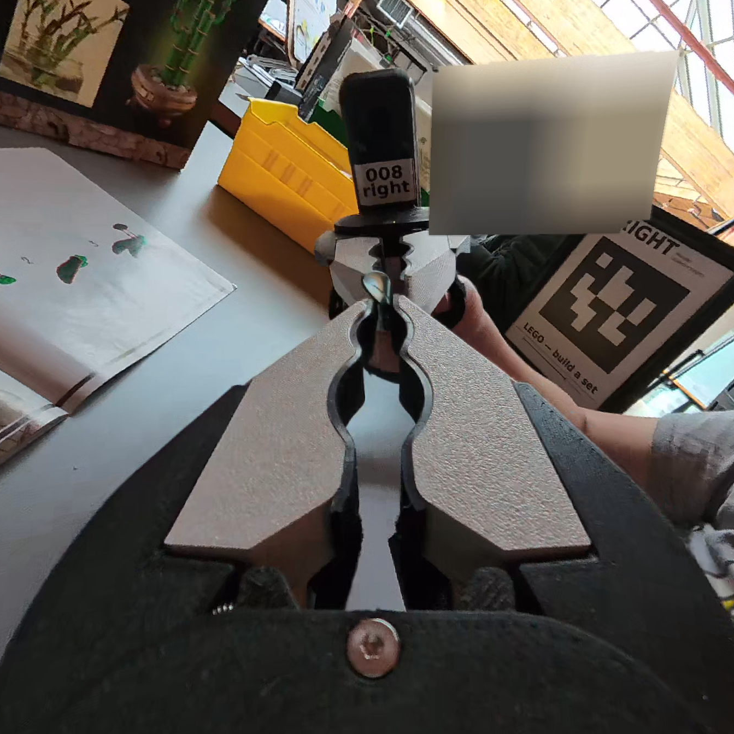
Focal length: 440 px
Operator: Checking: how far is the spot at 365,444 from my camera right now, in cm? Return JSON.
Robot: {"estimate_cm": 33.3}
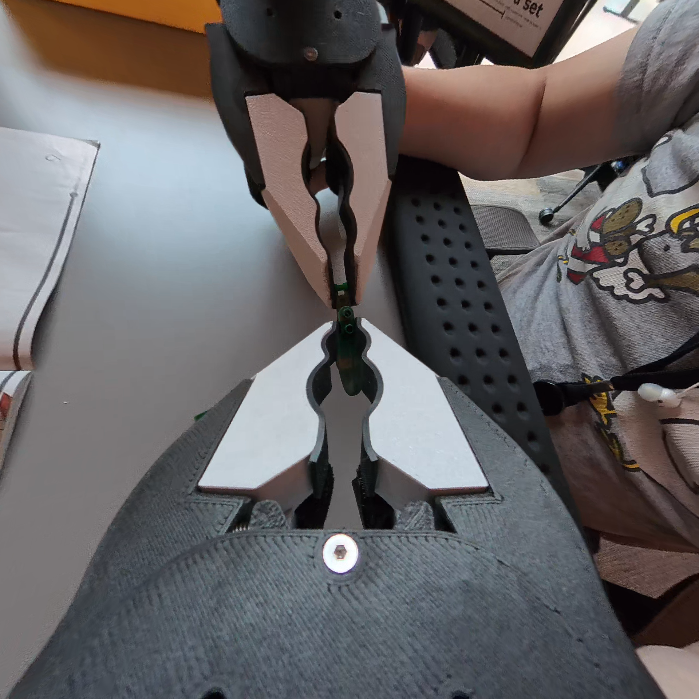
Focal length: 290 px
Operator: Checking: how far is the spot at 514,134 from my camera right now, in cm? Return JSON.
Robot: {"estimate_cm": 28.3}
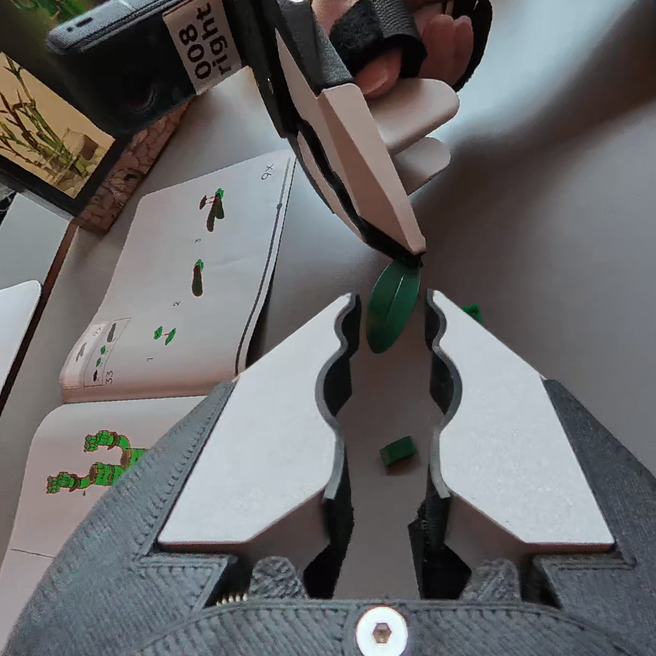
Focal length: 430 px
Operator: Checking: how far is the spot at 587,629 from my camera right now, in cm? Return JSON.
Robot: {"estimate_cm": 4.5}
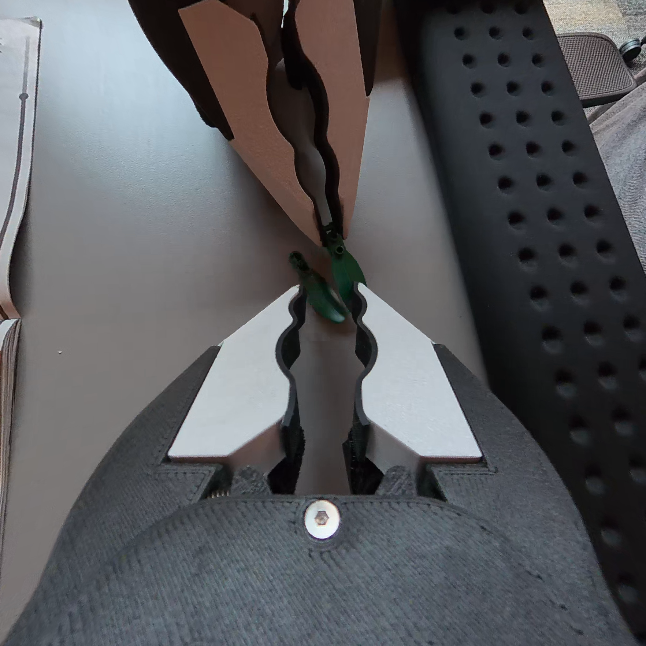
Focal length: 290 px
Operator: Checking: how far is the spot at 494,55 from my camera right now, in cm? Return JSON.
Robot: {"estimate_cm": 17.5}
